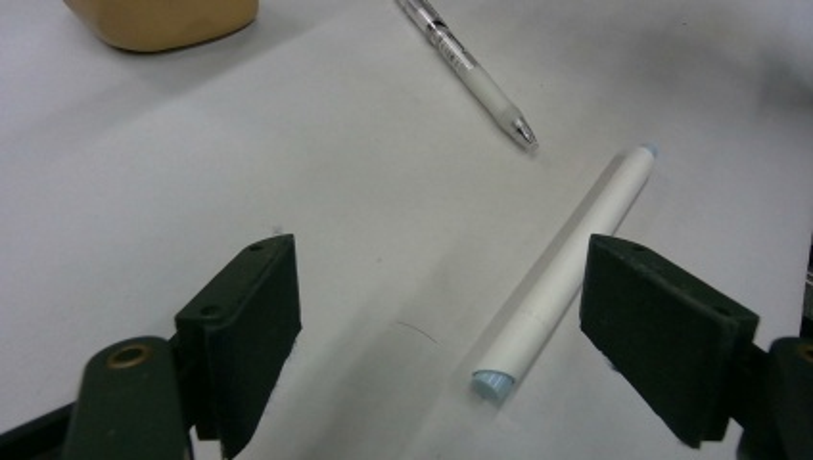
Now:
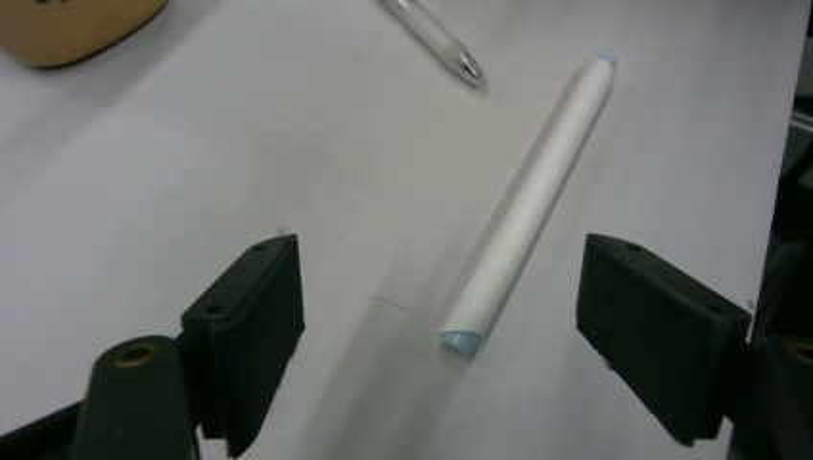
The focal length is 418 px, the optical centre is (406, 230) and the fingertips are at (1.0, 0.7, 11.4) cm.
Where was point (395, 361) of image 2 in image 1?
[420, 393]
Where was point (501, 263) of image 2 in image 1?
[542, 311]
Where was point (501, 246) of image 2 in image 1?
[542, 295]
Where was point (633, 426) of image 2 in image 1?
out of view
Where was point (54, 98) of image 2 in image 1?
[127, 79]
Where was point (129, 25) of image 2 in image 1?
[215, 32]
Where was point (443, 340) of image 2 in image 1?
[475, 379]
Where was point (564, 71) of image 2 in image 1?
[607, 154]
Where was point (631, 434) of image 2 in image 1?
out of view
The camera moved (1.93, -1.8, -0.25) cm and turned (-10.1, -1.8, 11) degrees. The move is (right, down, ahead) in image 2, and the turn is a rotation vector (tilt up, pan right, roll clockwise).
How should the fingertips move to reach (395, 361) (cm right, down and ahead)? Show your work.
Same point in image 1: (420, 393)
Lens distortion: small
With the camera's turn undone = (420, 393) rotated by (10.1, 1.8, -11) degrees = (455, 307)
Parallax in x = 455 − 395 = 60 px
Pixels from centre = 455 − 406 = 49 px
Depth = (focal length × move right − pixels from centre × move ahead) / parallax = (418 × 1.93 − 49 × (-0.25)) / 60 = (806.74 − (-12.25)) / 60 = 818.99 / 60 = 13.6 cm
Right of the camera = (x − centre x) × depth / focal length = (395 − 406) × 13.6 / 418 = -0.4 cm
Down from the camera = (y − centre y) × depth / focal length = (361 − 230) × 13.6 / 418 = 4.3 cm
From the fingertips = (right, down, depth) − fingertips = (-0.4, 4.3, 13.6) − (1.0, 0.7, 11.4) = (-1.4, 3.6, 2.2) cm
Is that point where the fingertips would close? no
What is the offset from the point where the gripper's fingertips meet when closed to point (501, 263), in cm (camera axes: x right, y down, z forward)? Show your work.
Same point in image 1: (542, 311)
Lens distortion: small
With the camera's turn undone = (542, 311) rotated by (10.1, 1.8, -11) degrees = (561, 209)
Parallax in x = 561 − 501 = 60 px
Pixels from centre = 561 − 406 = 155 px
Depth = (focal length × move right − pixels from centre × move ahead) / parallax = (418 × 1.93 − 155 × (-0.25)) / 60 = (806.74 − (-38.75)) / 60 = 845.49 / 60 = 14.1 cm
Right of the camera = (x − centre x) × depth / focal length = (501 − 406) × 14.1 / 418 = 3.2 cm
Down from the camera = (y − centre y) × depth / focal length = (263 − 230) × 14.1 / 418 = 1.1 cm
From the fingertips = (right, down, depth) − fingertips = (3.2, 1.1, 14.1) − (1.0, 0.7, 11.4) = (2.2, 0.4, 2.7) cm
Is that point where the fingertips would close? no
